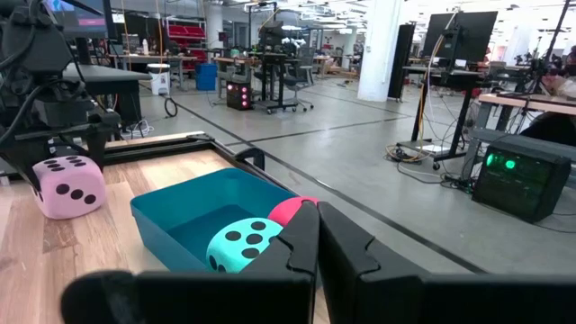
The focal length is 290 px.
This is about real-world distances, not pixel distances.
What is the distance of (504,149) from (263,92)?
367.8 centimetres

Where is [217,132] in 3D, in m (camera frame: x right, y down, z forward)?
(-0.894, -0.380, 3.685)

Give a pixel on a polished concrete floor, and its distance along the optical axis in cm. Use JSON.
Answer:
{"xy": [361, 170], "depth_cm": 287.6}

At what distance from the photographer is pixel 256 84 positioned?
539.7cm

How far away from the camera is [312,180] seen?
259.9 centimetres

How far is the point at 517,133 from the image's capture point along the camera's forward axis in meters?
2.530

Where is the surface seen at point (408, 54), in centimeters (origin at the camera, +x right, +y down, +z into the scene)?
(231.7, -209.7, 562.2)

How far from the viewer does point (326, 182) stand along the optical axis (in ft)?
8.464

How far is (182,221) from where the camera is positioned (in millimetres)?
460

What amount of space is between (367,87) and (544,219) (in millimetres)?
4053

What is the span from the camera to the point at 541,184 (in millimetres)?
2091

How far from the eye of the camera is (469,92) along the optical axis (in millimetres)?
2908

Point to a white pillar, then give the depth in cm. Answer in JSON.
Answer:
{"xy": [380, 49], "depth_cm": 544.5}

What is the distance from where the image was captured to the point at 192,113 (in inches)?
177.20

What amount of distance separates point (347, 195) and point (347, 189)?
0.115 metres

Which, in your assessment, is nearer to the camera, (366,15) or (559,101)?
(559,101)

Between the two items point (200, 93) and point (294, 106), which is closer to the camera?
point (294, 106)

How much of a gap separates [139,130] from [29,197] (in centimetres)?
307.5

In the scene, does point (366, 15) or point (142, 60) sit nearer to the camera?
point (142, 60)
